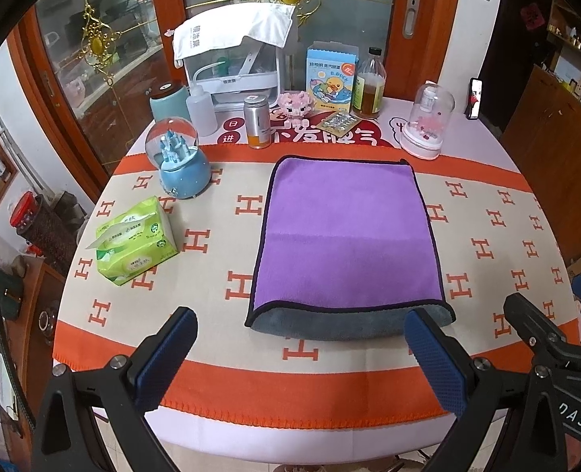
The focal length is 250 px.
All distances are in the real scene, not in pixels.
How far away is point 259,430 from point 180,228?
343 mm

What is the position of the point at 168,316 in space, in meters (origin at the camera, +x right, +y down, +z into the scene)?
(-0.182, 0.118, 0.323)

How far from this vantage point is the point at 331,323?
1.000ft

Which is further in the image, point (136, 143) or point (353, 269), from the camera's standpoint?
point (136, 143)

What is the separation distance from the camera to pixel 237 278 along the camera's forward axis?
35.5cm

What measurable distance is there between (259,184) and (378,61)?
0.414 metres

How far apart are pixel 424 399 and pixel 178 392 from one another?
0.336 meters

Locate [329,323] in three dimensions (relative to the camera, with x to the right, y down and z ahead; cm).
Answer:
(5.0, 11.3, 30.4)

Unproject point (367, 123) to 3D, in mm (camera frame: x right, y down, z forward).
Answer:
(198, -291, 574)

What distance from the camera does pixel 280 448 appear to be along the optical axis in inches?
8.83

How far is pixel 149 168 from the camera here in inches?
19.86

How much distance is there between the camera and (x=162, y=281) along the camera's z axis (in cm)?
35.4

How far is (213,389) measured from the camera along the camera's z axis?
0.269 m

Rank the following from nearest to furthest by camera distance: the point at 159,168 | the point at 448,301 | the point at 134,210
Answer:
the point at 448,301
the point at 134,210
the point at 159,168

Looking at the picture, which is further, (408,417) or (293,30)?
(293,30)

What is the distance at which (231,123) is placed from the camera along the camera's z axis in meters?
0.582

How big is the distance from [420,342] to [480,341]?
32.8 centimetres

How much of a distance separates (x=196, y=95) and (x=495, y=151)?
2.817ft

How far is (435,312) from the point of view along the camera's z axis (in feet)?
0.957

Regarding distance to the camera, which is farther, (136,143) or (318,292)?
(136,143)

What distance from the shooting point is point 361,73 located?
0.488 meters

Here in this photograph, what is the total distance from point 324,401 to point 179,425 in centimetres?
20.0

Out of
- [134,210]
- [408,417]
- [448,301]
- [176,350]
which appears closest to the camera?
[176,350]
